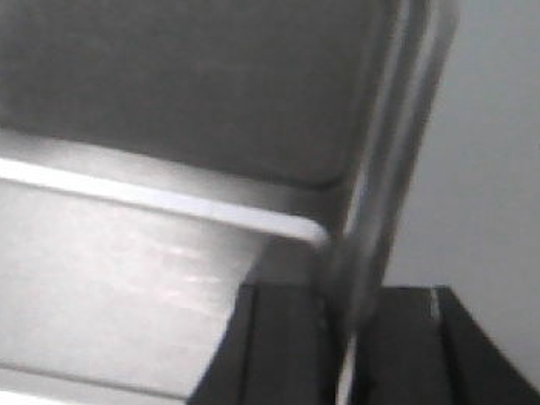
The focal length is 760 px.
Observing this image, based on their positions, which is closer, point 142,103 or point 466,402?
point 466,402

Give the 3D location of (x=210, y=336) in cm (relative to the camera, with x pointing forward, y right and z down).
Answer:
(14.2, -1.1, 2.4)

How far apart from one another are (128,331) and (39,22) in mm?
58

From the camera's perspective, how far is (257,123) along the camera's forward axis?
0.408ft

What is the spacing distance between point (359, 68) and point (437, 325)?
4.1 cm

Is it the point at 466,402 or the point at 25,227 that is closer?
the point at 466,402

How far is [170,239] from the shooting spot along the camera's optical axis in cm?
13.4

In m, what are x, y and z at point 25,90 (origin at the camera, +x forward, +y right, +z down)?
(0.127, -0.039, -0.018)

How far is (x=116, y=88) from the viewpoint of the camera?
12.5 cm

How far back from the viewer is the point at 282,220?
0.13 m

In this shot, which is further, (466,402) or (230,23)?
(230,23)

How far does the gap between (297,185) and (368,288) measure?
0.02 metres

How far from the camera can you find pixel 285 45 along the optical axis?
0.12 m

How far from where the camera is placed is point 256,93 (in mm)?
122

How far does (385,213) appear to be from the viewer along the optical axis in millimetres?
115

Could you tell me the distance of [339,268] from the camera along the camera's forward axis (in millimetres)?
116

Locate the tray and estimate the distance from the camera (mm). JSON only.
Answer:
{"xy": [122, 68], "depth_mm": 123}
